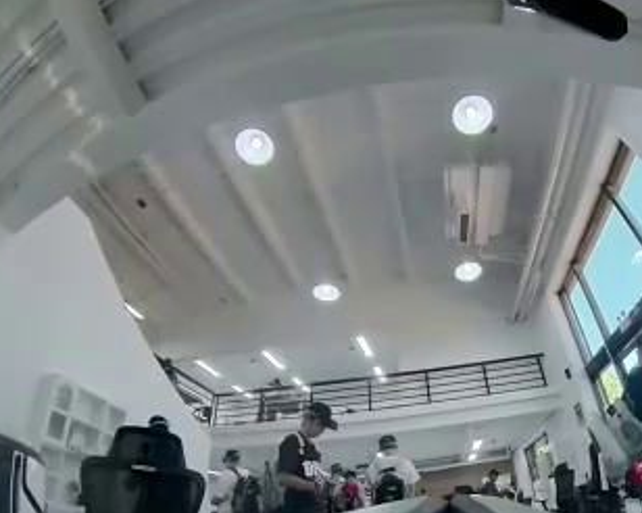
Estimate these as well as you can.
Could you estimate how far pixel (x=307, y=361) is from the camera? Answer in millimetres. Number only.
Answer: 7735
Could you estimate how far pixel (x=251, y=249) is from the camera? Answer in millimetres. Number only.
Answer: 7599
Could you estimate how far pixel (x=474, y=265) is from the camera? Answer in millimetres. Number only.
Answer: 5685
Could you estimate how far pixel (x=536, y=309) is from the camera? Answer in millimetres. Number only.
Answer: 5800
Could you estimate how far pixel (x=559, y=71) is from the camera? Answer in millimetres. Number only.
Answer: 1121
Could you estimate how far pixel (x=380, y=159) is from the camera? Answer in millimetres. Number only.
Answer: 5634
